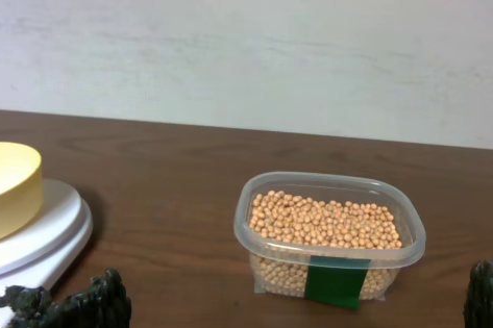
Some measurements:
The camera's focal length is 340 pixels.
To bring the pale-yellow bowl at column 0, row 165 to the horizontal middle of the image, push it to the right.
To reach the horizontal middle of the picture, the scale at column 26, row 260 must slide right.
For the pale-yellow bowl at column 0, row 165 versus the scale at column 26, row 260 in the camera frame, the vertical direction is up.
